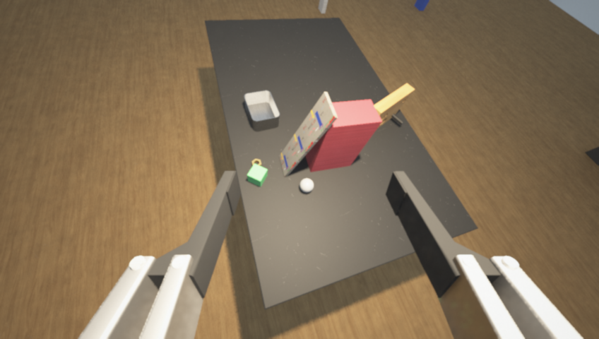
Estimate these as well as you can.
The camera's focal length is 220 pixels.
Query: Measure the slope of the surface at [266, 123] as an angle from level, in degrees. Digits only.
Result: 90
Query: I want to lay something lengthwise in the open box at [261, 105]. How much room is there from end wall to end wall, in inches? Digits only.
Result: 3.5
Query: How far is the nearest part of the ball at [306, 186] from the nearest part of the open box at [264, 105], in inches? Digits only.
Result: 6.5
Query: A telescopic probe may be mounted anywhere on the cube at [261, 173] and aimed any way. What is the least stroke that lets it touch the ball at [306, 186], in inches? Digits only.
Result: 3.0
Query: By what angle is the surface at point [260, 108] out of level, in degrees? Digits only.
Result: 0
